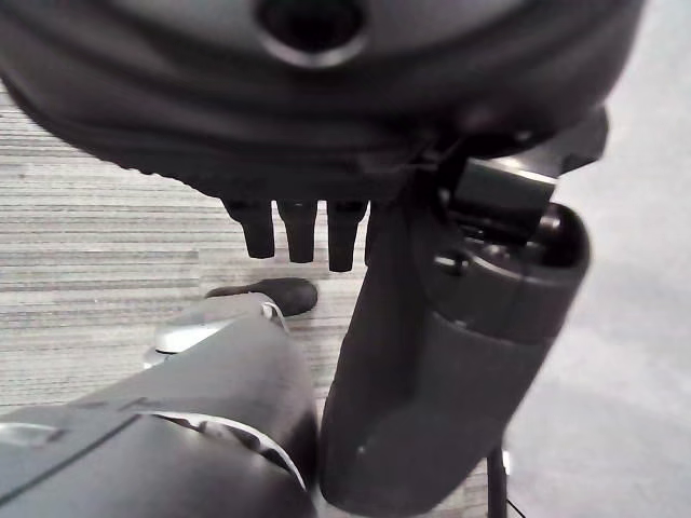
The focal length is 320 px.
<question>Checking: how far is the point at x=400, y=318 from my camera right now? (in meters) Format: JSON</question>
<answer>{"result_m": 0.064}</answer>
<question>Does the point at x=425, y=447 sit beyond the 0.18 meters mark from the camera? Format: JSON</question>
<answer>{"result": false}</answer>
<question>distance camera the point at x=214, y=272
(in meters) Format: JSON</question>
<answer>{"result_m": 0.613}</answer>
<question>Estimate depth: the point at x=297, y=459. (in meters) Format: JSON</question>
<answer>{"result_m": 0.117}</answer>
